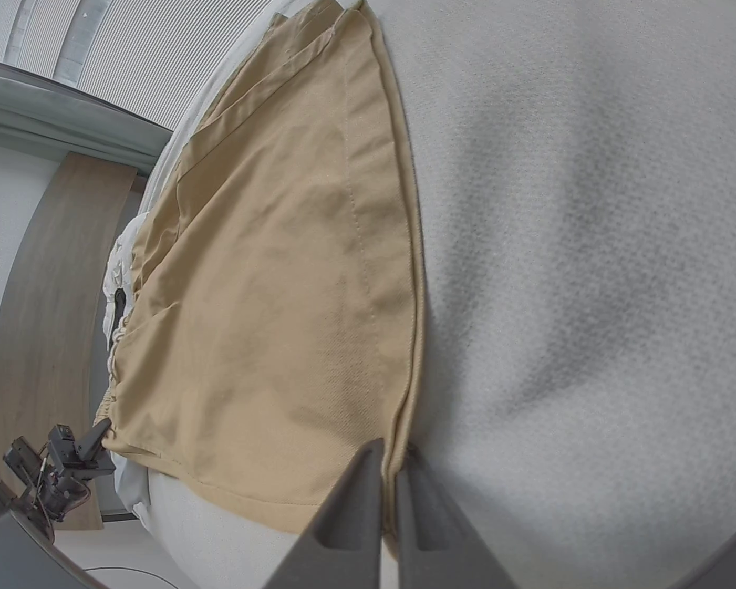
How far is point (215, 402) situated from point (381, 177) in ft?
0.478

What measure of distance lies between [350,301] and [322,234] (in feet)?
0.100

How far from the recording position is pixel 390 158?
8.7 cm

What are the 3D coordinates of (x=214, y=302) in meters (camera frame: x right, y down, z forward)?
(-0.096, 0.004, 0.159)

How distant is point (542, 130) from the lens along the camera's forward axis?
0.053 meters

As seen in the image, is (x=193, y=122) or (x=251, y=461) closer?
(x=251, y=461)

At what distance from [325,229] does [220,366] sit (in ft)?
0.324

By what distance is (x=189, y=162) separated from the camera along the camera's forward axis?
0.182m

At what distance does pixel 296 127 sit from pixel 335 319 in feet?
0.364

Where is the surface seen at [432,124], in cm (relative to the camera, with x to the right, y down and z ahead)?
(1.9, -5.3, 7.5)

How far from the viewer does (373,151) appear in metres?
0.093

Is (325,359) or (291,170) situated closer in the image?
(325,359)

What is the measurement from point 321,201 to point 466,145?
0.061 metres

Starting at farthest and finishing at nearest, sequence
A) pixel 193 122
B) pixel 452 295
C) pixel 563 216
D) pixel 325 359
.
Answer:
1. pixel 193 122
2. pixel 325 359
3. pixel 452 295
4. pixel 563 216

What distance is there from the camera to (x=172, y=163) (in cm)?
51.7

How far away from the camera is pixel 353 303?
9.3cm

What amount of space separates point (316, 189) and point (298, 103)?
0.080 m

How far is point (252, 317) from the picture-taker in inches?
4.93

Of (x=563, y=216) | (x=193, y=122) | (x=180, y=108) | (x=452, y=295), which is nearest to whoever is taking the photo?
(x=563, y=216)

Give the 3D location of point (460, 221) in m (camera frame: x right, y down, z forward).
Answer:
(0.024, -0.019, 0.068)

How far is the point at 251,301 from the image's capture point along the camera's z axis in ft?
0.416

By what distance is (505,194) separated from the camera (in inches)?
2.32

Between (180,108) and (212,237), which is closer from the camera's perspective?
(212,237)
